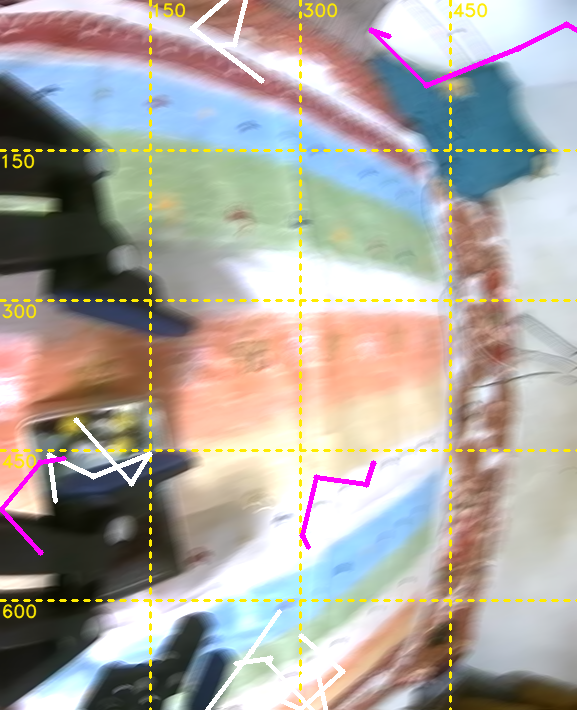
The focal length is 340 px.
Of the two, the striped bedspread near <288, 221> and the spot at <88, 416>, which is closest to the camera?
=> the spot at <88, 416>
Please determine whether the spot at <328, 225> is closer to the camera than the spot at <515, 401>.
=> yes
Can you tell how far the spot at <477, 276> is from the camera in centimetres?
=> 74.8 centimetres
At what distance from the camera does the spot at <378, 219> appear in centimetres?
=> 48.6 centimetres
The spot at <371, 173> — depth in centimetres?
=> 48.4 centimetres
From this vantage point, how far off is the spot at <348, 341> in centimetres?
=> 43.1 centimetres
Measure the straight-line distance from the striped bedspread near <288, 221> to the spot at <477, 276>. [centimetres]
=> 61.8 centimetres
